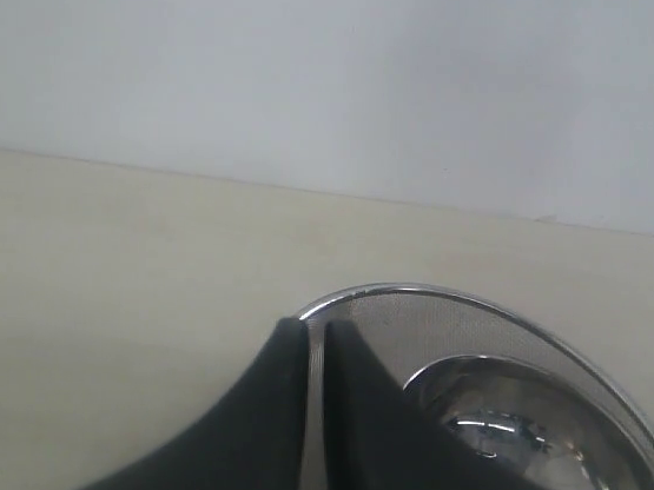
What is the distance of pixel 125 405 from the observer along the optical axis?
0.368 metres

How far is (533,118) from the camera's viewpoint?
0.569m

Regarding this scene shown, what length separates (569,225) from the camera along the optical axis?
65.5cm

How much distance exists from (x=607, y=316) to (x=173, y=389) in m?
0.379

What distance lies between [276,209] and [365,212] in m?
0.096

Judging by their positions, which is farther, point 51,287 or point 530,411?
point 51,287

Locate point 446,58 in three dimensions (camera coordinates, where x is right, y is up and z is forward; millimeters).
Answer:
(109, 172, 531)

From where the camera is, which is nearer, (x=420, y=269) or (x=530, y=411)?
(x=530, y=411)

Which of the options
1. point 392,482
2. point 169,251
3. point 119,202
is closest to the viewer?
point 392,482

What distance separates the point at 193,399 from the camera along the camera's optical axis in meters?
0.380

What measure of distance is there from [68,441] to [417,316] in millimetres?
221

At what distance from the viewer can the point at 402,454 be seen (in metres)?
0.069

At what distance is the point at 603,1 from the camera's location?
49.9 centimetres

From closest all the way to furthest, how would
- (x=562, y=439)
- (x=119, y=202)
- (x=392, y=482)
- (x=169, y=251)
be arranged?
(x=392, y=482) < (x=562, y=439) < (x=169, y=251) < (x=119, y=202)

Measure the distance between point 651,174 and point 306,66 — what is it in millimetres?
376

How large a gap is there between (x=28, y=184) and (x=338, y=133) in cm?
30.0

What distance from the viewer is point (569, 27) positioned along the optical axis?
513 millimetres

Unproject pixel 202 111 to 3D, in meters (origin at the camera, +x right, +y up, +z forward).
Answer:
(-0.122, 0.131, 0.565)

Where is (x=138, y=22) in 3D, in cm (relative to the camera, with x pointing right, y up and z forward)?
(-16.7, 19.7, 51.2)

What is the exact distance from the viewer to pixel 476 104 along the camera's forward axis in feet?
1.837

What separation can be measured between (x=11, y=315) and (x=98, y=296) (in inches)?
2.29

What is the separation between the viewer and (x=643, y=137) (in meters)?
0.582
